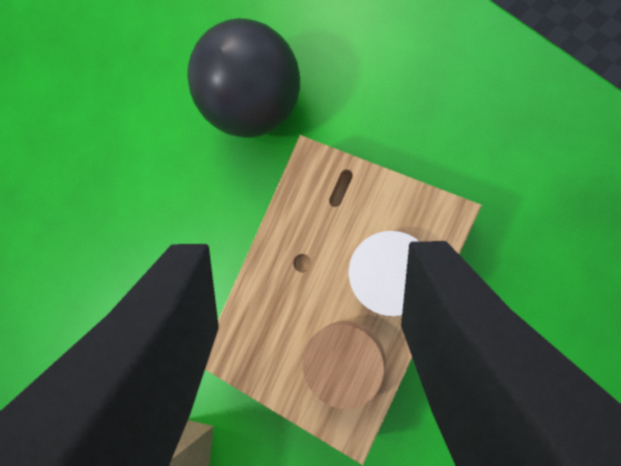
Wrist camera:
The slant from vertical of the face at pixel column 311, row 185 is 90 degrees.
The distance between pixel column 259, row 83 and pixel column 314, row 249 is 93 millimeters.
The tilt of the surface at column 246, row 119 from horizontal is 67 degrees.
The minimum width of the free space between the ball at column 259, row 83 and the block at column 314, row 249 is 18 millimeters.
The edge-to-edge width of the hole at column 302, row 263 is 10 millimeters.
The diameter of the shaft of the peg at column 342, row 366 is 40 millimeters.
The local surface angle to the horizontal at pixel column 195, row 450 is 90 degrees.
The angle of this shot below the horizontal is 75 degrees.
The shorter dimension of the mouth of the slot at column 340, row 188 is 7 millimeters.
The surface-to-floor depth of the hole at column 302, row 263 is 5 millimeters.
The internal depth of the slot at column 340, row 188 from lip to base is 10 millimeters.
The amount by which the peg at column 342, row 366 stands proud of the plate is 15 millimeters.
